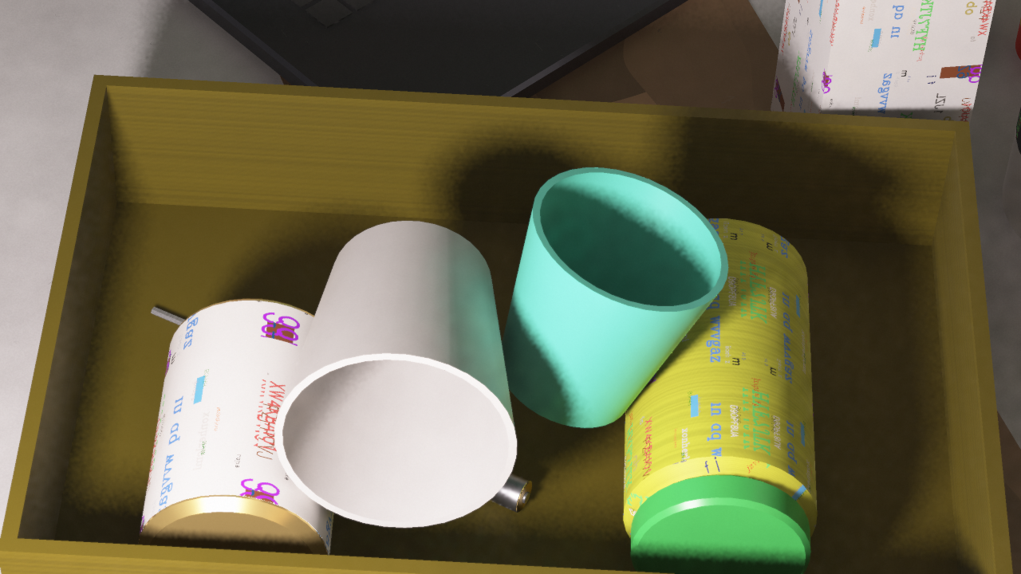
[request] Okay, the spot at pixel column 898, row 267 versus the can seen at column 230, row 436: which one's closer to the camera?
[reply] The can seen at column 230, row 436, I think.
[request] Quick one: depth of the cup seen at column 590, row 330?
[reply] Estimated at 110.3 centimeters.
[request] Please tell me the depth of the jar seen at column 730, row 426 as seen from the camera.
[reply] Its depth is about 112.6 centimeters.
